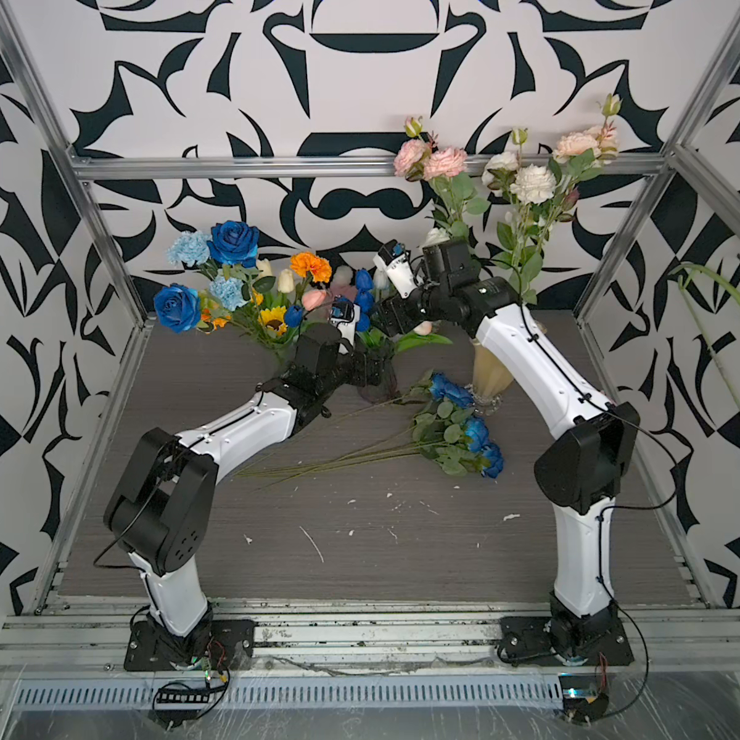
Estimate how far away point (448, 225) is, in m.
0.822
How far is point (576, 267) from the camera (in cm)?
117.6
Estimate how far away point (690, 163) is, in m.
0.873
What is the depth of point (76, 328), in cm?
99.5
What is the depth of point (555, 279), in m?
1.204
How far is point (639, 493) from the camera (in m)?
0.967
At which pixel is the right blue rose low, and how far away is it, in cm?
(475, 459), 93.2 cm
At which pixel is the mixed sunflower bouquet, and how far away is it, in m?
(219, 275), 0.668 m
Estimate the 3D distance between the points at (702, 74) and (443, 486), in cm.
89.2
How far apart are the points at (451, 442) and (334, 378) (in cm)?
31.0
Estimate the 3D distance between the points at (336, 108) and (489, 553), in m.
0.875
